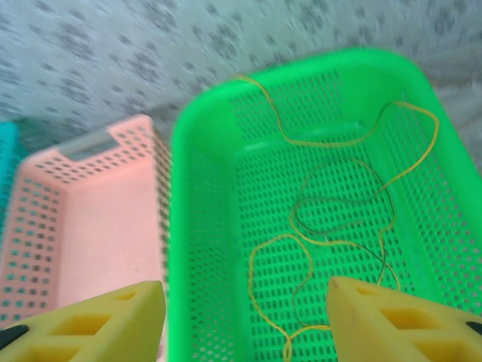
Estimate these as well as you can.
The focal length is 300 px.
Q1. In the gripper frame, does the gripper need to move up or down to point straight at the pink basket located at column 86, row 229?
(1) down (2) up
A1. (1) down

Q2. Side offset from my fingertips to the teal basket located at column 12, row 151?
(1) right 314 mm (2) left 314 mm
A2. (2) left 314 mm

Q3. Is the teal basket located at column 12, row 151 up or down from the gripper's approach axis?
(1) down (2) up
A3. (1) down

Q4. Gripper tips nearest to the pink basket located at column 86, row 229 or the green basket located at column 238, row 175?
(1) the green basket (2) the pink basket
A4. (1) the green basket

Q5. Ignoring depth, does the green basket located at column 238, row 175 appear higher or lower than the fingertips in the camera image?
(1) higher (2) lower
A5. (1) higher

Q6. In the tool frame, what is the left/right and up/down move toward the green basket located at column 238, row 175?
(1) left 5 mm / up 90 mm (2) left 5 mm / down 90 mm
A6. (2) left 5 mm / down 90 mm

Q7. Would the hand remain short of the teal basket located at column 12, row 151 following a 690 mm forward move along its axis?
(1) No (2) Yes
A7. (1) No

